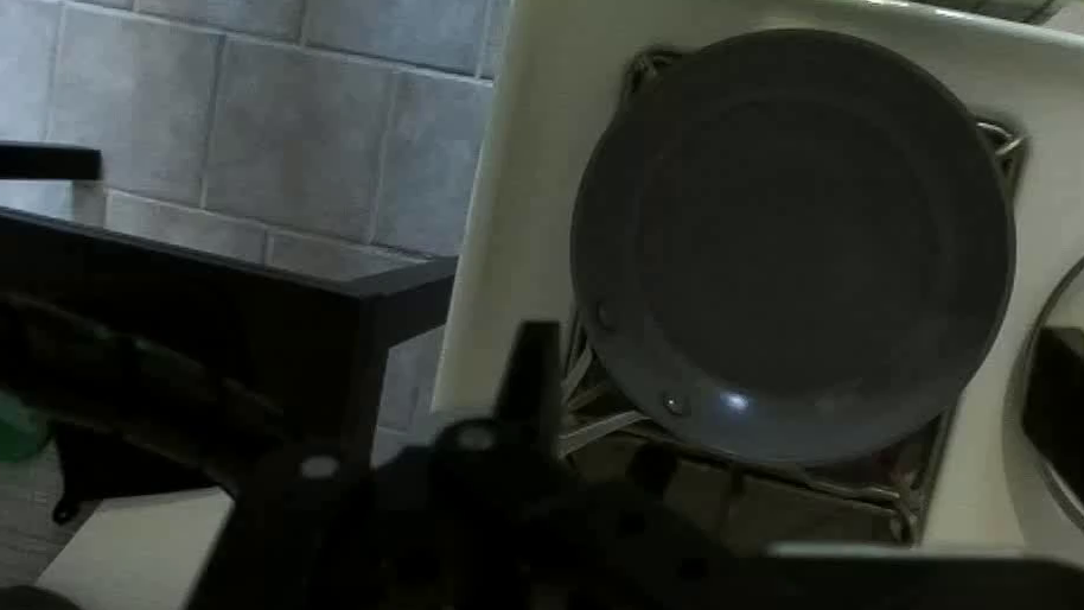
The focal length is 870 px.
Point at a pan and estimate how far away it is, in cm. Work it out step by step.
Location: (796, 229)
Endpoints: (572, 246), (1013, 246)
Span in pixels = 1013 - 572 = 441 px
Actual span ≈ 20.9 cm
Distance from the camera = focal length * actual span / span in pixels = 870 * 20.9 / 441 = 41.2 cm
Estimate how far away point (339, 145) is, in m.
1.418
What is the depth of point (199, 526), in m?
0.707
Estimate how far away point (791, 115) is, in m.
0.437
